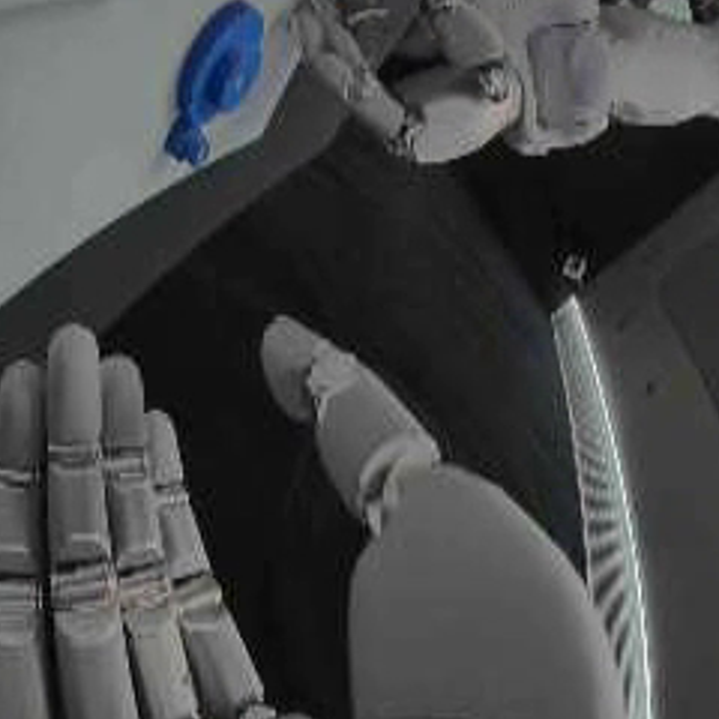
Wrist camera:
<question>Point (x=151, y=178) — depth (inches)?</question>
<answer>8.6 inches.</answer>
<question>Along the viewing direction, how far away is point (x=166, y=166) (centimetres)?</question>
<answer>Its depth is about 22.5 centimetres.</answer>
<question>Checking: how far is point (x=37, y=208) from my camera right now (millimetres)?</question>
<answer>Looks like 132 millimetres.</answer>
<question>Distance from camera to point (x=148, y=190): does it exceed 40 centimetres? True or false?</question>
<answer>False</answer>
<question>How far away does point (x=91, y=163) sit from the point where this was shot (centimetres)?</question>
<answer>It's about 15.3 centimetres away.</answer>
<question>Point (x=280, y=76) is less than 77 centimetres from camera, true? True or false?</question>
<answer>True</answer>
